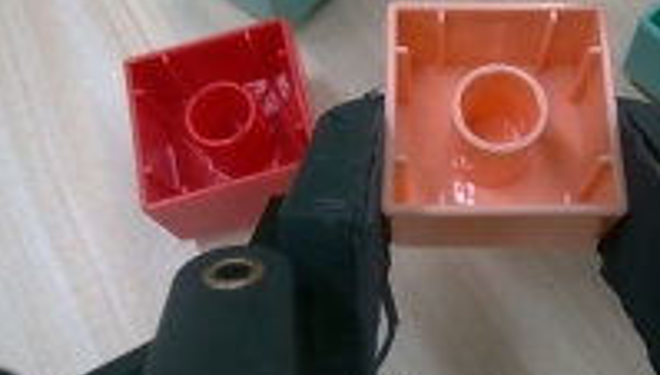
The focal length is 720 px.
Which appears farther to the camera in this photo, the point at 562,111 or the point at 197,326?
the point at 562,111

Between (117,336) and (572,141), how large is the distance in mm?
94

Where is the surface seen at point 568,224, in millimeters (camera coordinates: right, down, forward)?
(30, 5, 90)

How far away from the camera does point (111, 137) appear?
16.1cm

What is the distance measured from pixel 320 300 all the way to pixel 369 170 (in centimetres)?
1.6

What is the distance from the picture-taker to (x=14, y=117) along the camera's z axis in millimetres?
167

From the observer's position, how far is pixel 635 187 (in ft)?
0.27

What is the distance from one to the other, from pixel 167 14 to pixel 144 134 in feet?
0.15

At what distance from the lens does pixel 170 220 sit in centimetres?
13.4

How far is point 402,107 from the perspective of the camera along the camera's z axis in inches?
3.93

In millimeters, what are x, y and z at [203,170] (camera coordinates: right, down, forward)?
(-24, -4, 146)

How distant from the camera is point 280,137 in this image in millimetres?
142

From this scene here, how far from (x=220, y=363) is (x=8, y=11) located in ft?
0.48

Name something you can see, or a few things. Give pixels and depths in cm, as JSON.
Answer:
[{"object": "orange block", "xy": [502, 121], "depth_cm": 10.2}]

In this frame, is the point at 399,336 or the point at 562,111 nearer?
the point at 562,111

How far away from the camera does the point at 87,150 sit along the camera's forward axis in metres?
0.16

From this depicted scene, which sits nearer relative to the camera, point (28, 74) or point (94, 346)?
point (94, 346)

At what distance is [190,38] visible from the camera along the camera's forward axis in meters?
0.17
